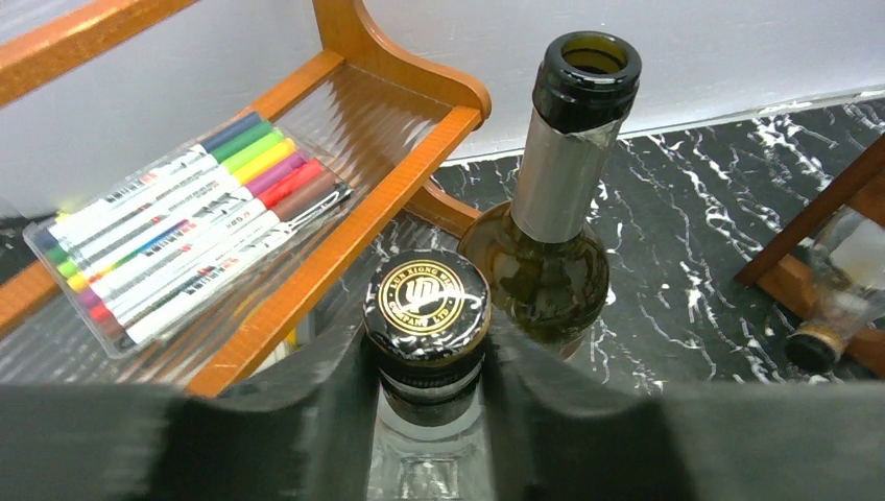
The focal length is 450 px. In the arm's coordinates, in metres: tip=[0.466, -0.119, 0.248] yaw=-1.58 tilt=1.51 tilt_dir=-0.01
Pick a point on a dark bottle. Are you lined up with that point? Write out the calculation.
Dark bottle: pixel (529, 244)
Going straight down, the gripper lands at: (428, 461)
Offset right in the picture: about 0.041 m
Offset up in the picture: about 0.035 m
Picture right, in the arm's axes = (cos(yaw), sin(yaw)) = (cos(-1.58), sin(-1.58)) = (-0.009, -1.000)
Picture up, in the arm's axes = (-sin(yaw), cos(yaw)) = (1.000, -0.009)
Move = offset right * picture right + offset up * picture up = 0.041 * (-0.009, -1.000) + 0.035 * (1.000, -0.009) = (0.035, -0.041) m
Goal = tip + move = (0.466, -0.119) + (0.035, -0.041) = (0.501, -0.160) m
Distance to move = sqrt(0.035^2 + (-0.041)^2) = 0.054 m
Lined up (within 0.02 m)? 0.054 >= 0.02, so no
